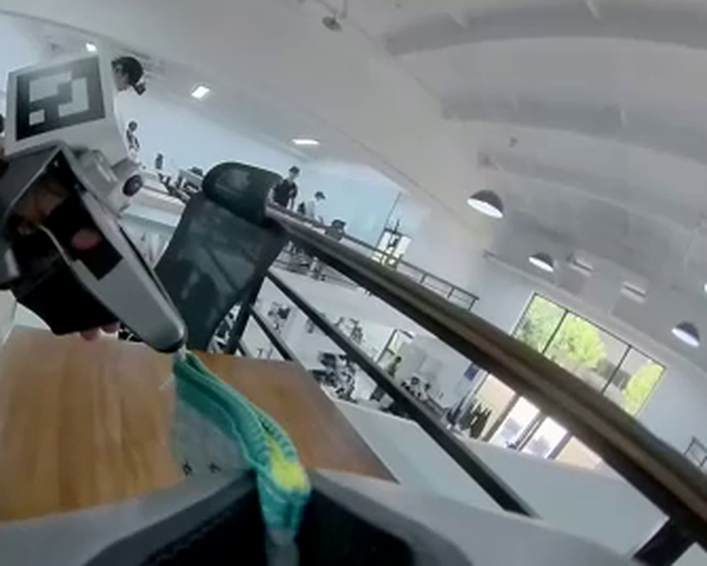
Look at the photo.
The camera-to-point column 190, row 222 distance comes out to 109cm.
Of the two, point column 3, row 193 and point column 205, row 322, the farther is point column 205, row 322.
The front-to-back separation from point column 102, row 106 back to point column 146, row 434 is 20cm.
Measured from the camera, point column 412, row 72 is 454cm away.
